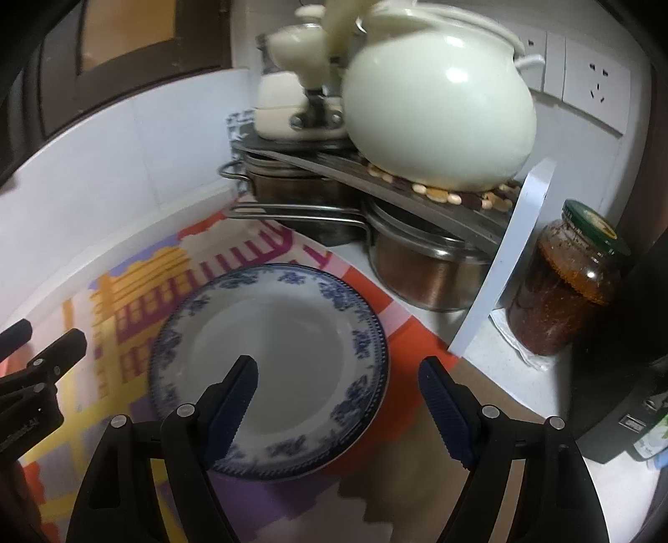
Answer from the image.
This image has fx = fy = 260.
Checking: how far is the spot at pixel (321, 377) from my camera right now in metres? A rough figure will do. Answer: 0.20 m
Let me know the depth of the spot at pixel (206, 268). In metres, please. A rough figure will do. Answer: 0.30 m
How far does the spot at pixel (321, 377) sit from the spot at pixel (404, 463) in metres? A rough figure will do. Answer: 0.10 m
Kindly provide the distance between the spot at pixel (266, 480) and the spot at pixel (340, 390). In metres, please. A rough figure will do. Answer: 0.09 m
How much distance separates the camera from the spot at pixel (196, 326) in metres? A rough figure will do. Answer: 0.23 m
